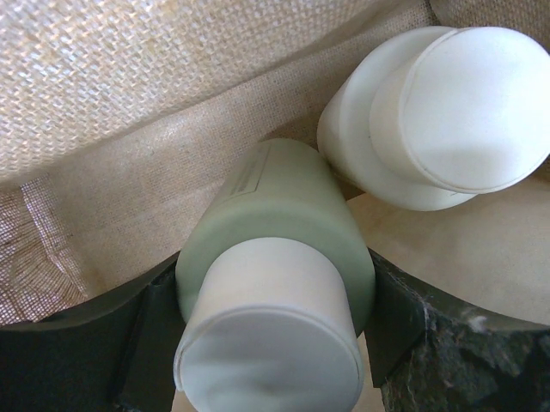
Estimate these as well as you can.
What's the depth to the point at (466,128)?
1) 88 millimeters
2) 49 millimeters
1
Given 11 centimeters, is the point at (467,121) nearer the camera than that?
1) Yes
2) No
1
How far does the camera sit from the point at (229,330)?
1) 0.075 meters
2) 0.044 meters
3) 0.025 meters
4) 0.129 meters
1
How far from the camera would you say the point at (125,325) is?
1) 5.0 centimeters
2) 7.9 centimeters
2
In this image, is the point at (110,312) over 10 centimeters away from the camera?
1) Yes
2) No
2
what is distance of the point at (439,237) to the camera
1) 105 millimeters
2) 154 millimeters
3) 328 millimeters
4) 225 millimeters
2
